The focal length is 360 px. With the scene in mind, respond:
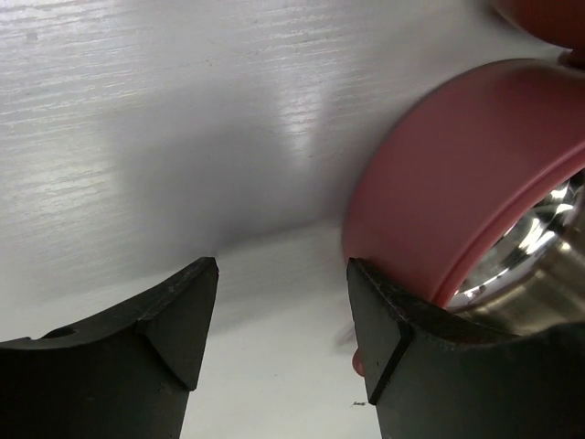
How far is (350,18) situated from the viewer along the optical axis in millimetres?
120

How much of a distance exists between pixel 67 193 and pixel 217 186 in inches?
2.04

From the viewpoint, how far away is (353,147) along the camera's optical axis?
0.147 metres

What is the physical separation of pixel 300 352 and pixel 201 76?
15.8 centimetres

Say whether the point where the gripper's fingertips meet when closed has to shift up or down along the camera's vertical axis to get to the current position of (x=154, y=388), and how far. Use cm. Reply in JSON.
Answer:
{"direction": "down", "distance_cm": 2.2}

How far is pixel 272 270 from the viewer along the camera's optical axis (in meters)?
0.170

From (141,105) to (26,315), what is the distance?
10.1 cm

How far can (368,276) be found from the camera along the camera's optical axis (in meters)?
0.116

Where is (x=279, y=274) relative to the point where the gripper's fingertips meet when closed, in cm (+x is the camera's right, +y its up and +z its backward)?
(-0.2, -0.8, -2.3)

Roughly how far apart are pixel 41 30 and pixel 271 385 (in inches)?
7.93

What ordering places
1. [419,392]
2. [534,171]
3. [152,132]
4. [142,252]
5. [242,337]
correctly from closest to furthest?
1. [419,392]
2. [534,171]
3. [152,132]
4. [142,252]
5. [242,337]

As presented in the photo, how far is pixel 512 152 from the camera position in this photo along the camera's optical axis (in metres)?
0.106

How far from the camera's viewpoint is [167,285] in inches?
4.27

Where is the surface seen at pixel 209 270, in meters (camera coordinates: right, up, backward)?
(-0.032, -0.017, -0.135)

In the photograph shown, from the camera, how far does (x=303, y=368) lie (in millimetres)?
218

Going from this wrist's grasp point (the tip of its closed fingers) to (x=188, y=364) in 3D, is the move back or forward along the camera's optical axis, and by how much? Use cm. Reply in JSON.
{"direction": "back", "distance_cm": 4.1}

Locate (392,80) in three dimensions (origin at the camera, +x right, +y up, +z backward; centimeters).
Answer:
(3.7, 5.5, -13.6)

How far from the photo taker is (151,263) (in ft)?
0.487

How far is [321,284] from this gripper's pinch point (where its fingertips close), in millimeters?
42

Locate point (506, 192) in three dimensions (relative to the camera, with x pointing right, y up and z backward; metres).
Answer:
(0.061, 0.009, -0.102)

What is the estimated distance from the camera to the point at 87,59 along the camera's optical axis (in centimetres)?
10.5

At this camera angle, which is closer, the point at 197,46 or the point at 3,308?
the point at 197,46

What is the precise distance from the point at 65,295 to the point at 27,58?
0.090 meters

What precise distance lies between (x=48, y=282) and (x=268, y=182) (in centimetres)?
9.5

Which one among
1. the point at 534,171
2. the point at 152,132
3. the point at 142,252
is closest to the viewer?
the point at 534,171

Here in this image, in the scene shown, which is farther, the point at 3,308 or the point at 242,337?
the point at 242,337
